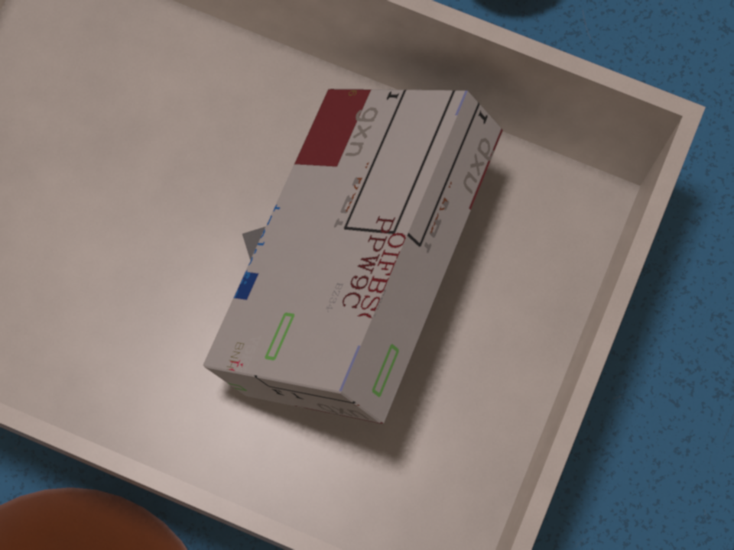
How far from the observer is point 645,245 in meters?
0.684

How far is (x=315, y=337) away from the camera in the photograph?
70.3 centimetres

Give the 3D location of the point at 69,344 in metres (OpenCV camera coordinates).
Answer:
(-0.157, 0.037, 0.796)

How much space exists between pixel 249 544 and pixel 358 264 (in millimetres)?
167

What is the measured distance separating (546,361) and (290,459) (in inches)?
5.64

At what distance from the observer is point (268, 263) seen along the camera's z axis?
74.7 centimetres

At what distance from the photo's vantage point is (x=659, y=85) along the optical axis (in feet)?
2.715

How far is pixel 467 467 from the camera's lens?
0.780m

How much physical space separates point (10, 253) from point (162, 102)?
4.57 inches

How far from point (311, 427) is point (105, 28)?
25.0 cm

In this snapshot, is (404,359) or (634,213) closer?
(404,359)

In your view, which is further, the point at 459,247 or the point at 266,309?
the point at 459,247

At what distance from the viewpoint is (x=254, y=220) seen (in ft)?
2.656

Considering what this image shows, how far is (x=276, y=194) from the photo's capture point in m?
0.813

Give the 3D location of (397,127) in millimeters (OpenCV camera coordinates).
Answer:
(15, -73, 742)

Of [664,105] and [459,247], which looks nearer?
[664,105]

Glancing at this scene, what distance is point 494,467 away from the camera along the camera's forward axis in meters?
0.779
